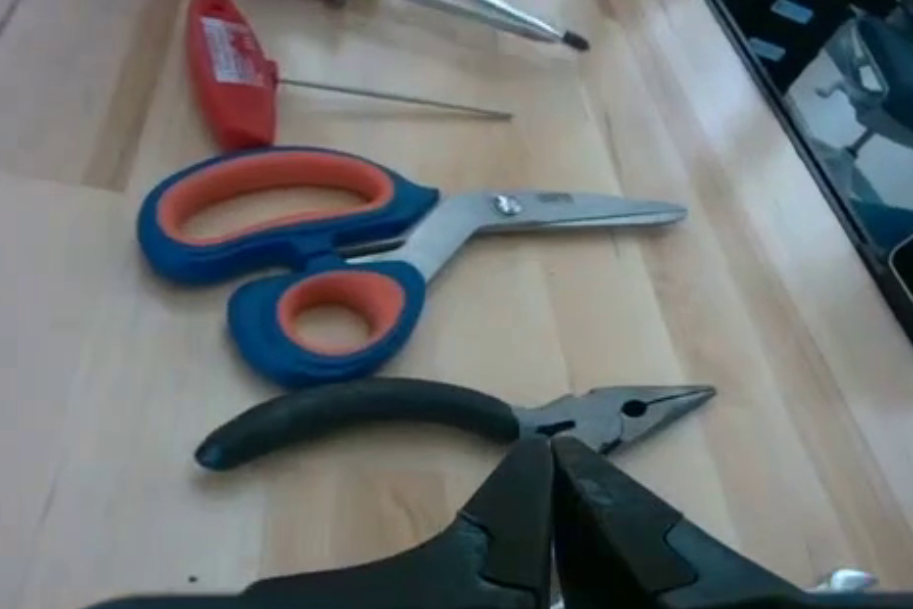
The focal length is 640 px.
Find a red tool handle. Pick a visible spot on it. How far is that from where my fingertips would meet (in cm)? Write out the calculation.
Where the fingertips would meet: pixel (552, 461), depth ≈ 11.0 cm
Red tool handle: pixel (234, 69), depth ≈ 19.9 cm
Ahead = object depth − fingertip depth = 19.9 − 11.0 = 8.9 cm
Right of the fingertips ≈ -9.2 cm
Down from the fingertips ≈ -10.8 cm
Total distance = √(ahead² + right² + down²) = √(8.9² + (-9.2)² + (-10.8)²) = 16.7 cm
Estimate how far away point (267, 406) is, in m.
0.143
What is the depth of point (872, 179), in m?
2.165
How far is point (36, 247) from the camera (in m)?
0.157
